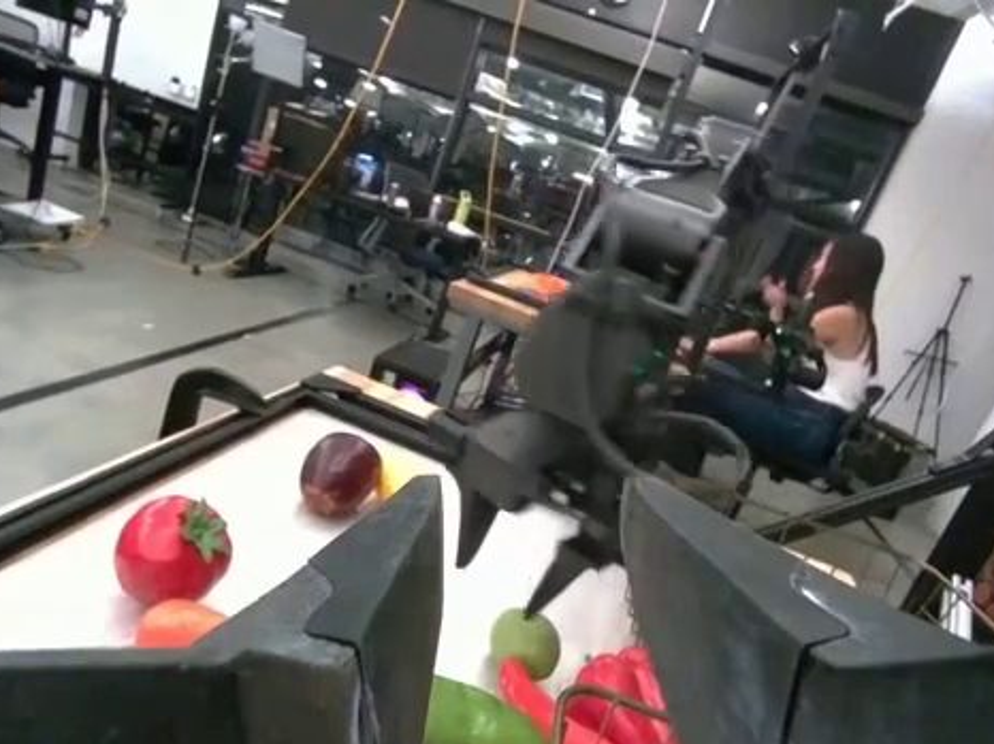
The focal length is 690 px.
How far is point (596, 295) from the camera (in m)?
0.35
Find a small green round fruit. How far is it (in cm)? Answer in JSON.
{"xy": [521, 636], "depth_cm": 48.8}
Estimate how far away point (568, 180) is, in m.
4.11
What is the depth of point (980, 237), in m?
3.84
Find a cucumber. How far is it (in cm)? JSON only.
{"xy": [478, 734], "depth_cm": 37.7}
